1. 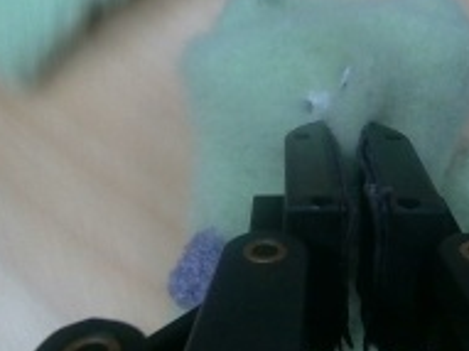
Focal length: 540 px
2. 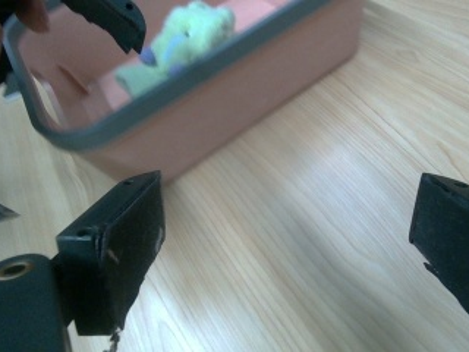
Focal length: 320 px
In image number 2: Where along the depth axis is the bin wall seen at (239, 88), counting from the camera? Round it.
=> About 23 cm
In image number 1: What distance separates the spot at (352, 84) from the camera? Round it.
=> About 9 cm
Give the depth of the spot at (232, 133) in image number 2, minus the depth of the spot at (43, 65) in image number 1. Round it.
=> 9 cm
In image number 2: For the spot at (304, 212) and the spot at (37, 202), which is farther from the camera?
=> The spot at (37, 202)
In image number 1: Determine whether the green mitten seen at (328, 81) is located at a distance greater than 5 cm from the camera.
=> Yes
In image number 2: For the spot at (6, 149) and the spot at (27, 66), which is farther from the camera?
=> The spot at (6, 149)
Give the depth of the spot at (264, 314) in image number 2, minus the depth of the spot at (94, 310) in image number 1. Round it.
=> 4 cm
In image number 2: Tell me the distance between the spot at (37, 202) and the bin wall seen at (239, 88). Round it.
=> About 21 cm
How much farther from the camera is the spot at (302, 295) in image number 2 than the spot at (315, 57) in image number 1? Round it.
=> 10 cm
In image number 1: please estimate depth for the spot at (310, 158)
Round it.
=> About 8 cm
